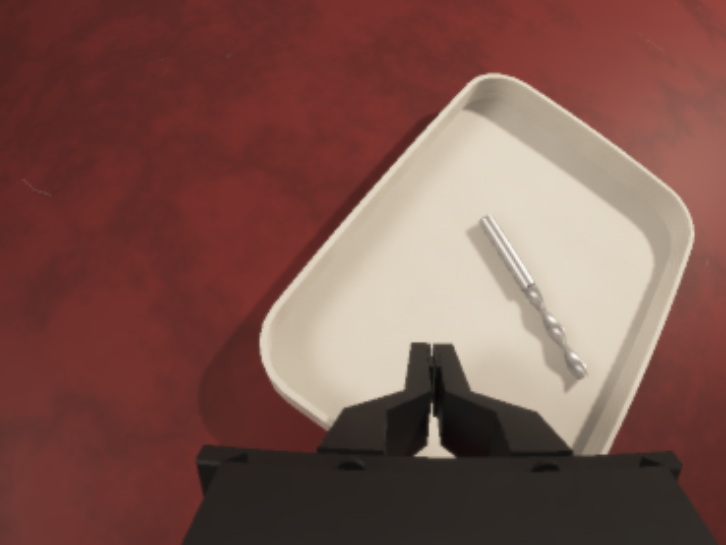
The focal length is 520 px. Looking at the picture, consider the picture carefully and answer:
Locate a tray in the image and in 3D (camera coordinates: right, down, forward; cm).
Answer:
[463, 288], at (3.5, 0.5, 17.9)

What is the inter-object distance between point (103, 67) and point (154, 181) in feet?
0.249

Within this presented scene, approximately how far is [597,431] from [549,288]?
5.6 centimetres

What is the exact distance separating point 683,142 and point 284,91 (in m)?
0.201

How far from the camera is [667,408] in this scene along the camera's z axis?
172 millimetres

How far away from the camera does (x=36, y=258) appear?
0.558 feet

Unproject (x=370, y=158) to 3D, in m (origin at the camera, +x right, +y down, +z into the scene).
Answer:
(0.003, -0.045, 0.200)

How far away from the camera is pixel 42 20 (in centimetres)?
22.0

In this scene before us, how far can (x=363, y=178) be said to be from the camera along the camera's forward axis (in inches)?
7.72

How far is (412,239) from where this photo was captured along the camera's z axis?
18.5 centimetres

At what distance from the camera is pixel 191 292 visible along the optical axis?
0.172 metres

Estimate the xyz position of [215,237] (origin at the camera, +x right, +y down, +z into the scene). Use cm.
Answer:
(-5.3, -1.3, 18.0)

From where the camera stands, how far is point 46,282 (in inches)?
6.58

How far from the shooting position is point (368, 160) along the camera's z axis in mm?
200
